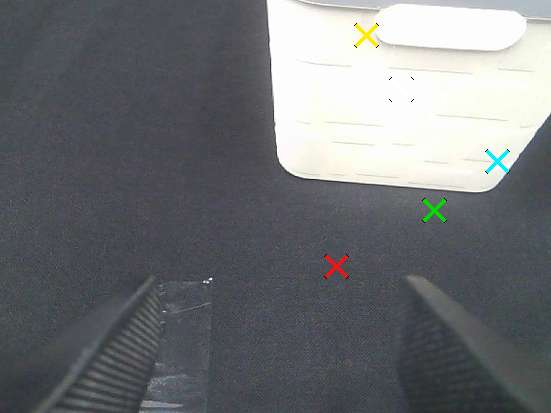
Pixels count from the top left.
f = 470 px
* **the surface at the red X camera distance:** 40.0 centimetres.
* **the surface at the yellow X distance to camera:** 29.0 centimetres.
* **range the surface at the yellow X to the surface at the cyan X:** 17.9 centimetres.
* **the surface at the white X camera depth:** 33.0 centimetres.
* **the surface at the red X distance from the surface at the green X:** 11.3 centimetres.
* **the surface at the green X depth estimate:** 43.8 centimetres.
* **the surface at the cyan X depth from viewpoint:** 39.6 centimetres.
